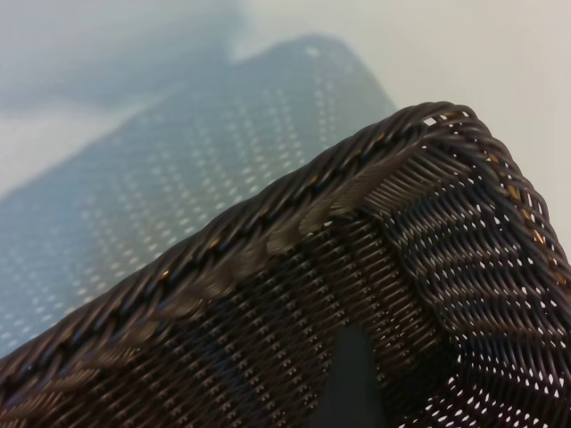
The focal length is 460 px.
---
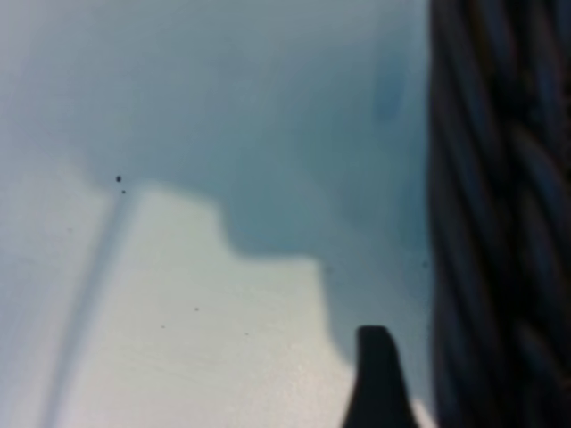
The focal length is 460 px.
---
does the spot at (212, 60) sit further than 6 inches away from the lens no
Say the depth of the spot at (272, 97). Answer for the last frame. 3.8 inches
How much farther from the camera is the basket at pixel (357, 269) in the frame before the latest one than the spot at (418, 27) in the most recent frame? 6.1 inches
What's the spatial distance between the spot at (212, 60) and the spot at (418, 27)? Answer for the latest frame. 1.7 inches
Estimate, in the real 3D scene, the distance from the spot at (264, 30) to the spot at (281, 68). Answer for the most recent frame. 0.3 inches
